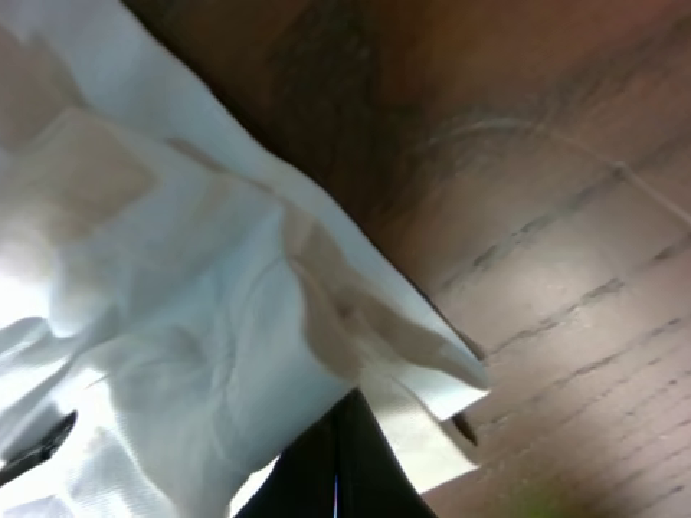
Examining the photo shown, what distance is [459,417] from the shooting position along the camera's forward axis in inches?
4.26

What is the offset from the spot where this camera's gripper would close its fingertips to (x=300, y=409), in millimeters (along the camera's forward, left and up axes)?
(-18, 6, 10)

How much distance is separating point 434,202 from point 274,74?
0.117 feet

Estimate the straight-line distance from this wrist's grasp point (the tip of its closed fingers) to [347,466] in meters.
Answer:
0.031

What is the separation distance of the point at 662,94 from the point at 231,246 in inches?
2.93

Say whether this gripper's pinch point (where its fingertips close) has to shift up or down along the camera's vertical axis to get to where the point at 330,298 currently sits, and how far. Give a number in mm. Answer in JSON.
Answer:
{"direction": "up", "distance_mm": 27}

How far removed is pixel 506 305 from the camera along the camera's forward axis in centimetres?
9.4

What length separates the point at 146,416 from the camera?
0.089 meters

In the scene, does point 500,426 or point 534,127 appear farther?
point 500,426

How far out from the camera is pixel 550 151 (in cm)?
8.0

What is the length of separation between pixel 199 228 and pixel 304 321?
0.93 inches

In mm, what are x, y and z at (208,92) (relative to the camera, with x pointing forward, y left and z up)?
(74, 22, 27)

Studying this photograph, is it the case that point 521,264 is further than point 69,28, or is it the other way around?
point 521,264

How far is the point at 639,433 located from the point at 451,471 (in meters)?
0.044

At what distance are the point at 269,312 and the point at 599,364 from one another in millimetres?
71

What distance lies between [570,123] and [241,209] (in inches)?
2.23

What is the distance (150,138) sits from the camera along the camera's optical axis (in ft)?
0.242

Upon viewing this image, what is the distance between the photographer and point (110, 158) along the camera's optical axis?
73 millimetres

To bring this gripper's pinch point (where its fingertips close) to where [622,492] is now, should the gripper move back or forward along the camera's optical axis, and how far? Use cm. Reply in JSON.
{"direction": "forward", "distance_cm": 2.1}

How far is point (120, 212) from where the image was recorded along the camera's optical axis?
0.250 ft

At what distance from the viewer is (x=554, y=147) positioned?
0.262 feet

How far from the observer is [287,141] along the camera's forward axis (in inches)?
3.23

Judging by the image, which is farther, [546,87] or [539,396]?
[539,396]

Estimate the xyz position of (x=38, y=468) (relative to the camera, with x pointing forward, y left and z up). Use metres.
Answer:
(0.096, 0.065, -0.044)

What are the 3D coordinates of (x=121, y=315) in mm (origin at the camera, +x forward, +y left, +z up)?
(84, 41, -10)
